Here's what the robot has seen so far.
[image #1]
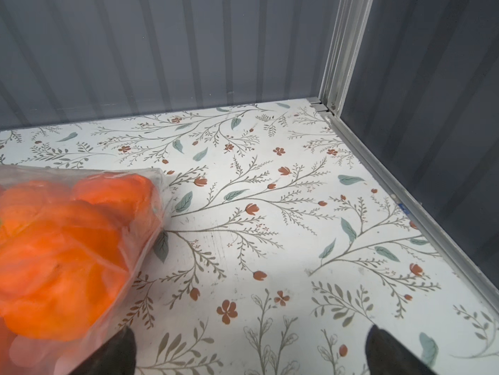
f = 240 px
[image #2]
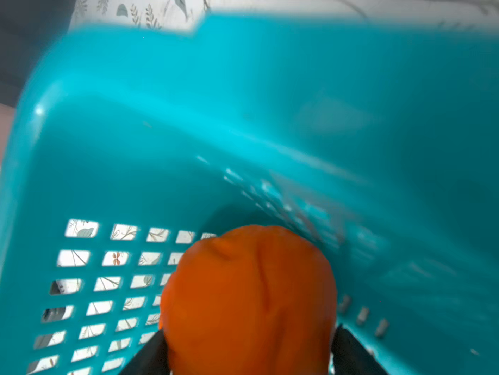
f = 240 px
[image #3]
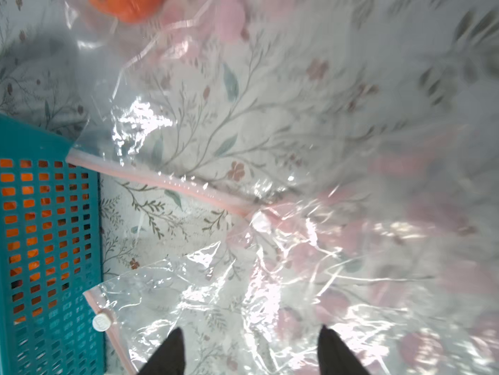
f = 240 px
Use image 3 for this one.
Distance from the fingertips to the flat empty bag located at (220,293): 13.1 centimeters.
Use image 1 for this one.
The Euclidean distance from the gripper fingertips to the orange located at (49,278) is 11.7 centimeters.
